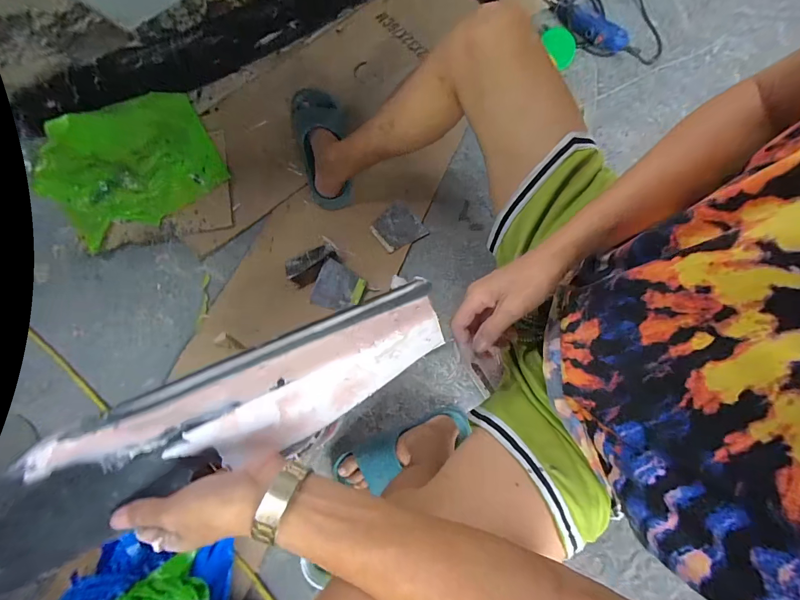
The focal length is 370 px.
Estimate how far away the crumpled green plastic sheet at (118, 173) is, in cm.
81.9
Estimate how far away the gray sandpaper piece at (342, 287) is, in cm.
76.6
